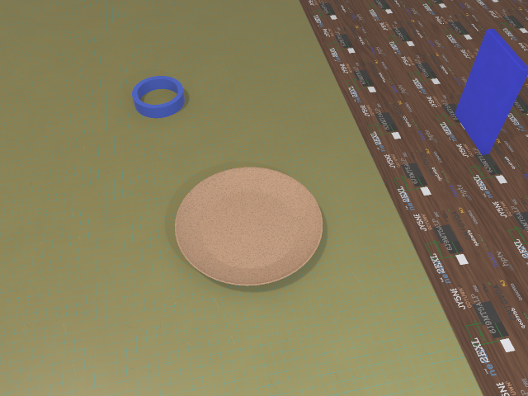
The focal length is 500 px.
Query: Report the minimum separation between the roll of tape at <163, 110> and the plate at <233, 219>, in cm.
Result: 18.8 centimetres
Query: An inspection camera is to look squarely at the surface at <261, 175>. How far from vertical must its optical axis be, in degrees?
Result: 28°
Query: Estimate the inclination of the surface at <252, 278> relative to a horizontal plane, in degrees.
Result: 25°
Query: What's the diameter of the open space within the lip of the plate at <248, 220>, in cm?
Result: 21.5 centimetres
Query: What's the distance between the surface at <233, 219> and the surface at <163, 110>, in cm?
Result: 27.2 centimetres
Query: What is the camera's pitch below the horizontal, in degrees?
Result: 50°
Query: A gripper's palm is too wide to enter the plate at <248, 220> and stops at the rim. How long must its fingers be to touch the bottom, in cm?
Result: 1.7 centimetres
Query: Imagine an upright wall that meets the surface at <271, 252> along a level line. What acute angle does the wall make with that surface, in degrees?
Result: 90°
